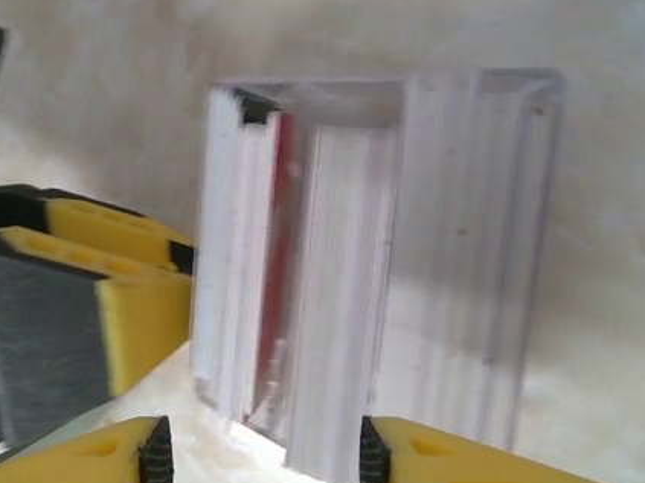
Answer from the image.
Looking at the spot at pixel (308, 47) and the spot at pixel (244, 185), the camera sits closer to the spot at pixel (244, 185).
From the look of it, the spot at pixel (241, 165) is 6.1 inches from the camera.
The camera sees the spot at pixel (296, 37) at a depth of 8.5 inches.
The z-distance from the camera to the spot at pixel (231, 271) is 6.2 inches.
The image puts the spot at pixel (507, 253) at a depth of 4.6 inches.
